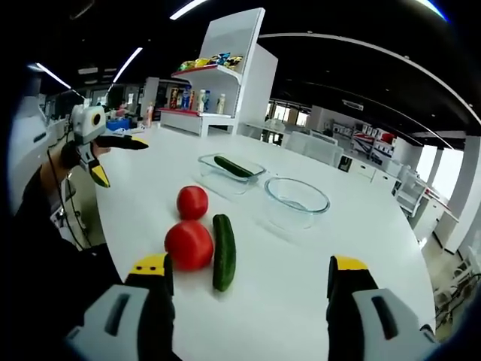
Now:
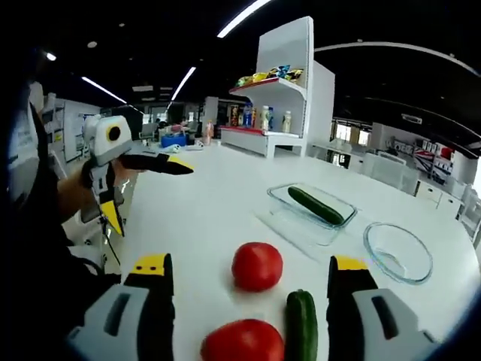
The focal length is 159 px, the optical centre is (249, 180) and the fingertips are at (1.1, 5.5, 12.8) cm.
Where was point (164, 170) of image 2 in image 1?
[128, 146]
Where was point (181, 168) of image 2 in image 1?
[141, 145]
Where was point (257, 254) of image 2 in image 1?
[191, 191]
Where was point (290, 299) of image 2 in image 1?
[214, 219]
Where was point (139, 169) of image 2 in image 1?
[108, 147]
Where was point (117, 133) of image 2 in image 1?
[98, 119]
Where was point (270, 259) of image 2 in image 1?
[199, 194]
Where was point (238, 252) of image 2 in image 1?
[180, 192]
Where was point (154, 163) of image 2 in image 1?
[121, 142]
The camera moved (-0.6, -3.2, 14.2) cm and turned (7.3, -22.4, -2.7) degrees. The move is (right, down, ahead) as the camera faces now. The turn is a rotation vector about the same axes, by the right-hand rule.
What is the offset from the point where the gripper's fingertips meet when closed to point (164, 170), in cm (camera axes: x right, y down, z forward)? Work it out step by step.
In image 1: (128, 146)
Lens distortion: too large to triangulate
Depth ≈ 24.2 cm
Right of the camera ≈ -14.6 cm
Down from the camera ≈ -1.8 cm
From the fingertips = (right, down, depth) - fingertips = (-14.6, -1.8, 24.2) - (1.1, 5.5, 12.8) = (-15.7, -7.3, 11.4) cm
Is that point where the fingertips would close? no
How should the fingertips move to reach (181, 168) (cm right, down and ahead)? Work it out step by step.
In image 1: (141, 145)
Lens distortion: too large to triangulate
Depth ≈ 24.9 cm
Right of the camera ≈ -11.5 cm
Down from the camera ≈ -2.0 cm
From the fingertips = (right, down, depth) - fingertips = (-11.5, -2.0, 24.9) - (1.1, 5.5, 12.8) = (-12.6, -7.5, 12.1) cm
Is that point where the fingertips would close? no
